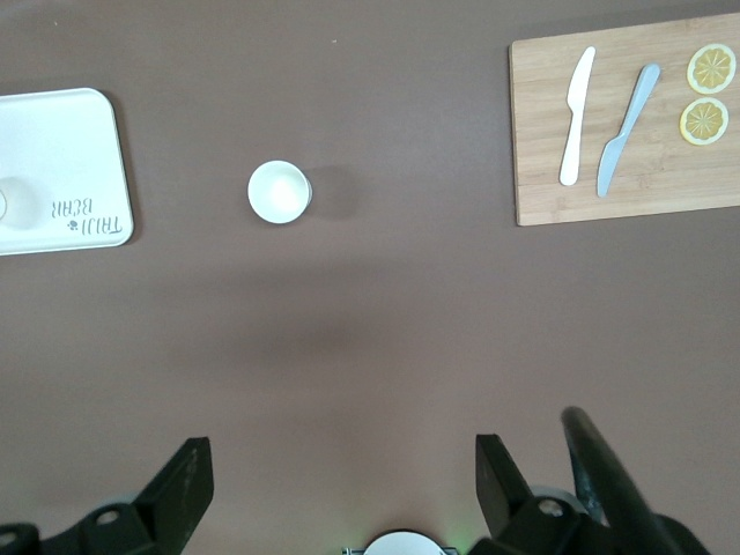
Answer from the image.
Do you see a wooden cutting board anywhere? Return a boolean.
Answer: true
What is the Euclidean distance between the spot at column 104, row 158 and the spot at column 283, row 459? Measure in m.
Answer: 0.529
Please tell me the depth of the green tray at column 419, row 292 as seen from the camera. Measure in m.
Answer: green tray not visible
